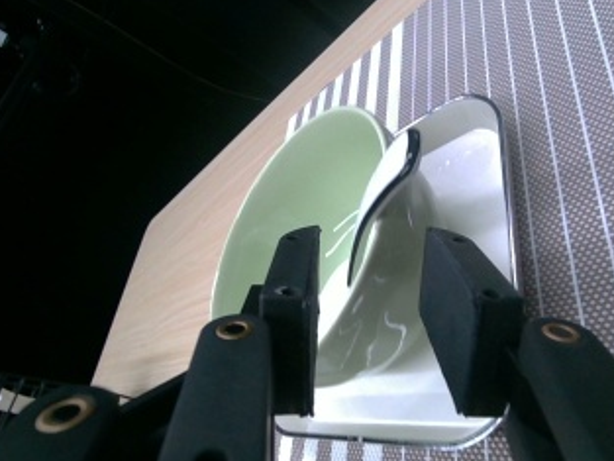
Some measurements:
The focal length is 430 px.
Camera distance of point (430, 126)?
Approximately 21.4cm
Point (320, 67) is how far from point (236, 409)?
Approximately 40.5cm
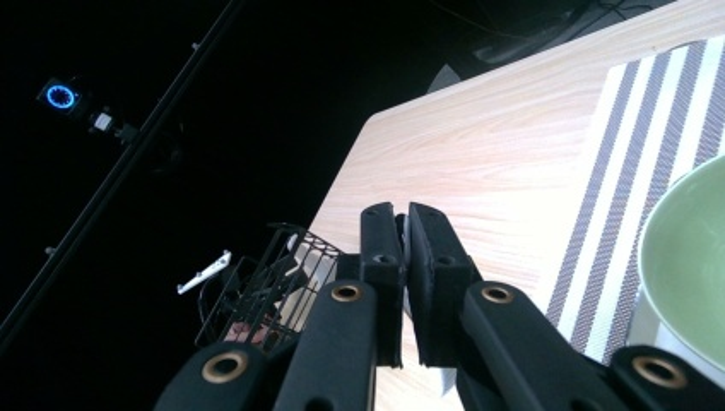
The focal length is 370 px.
Camera distance of point (430, 79)?
Approximately 171.7cm
Point (689, 131) is how far from point (257, 310)?
Approximately 49.6cm
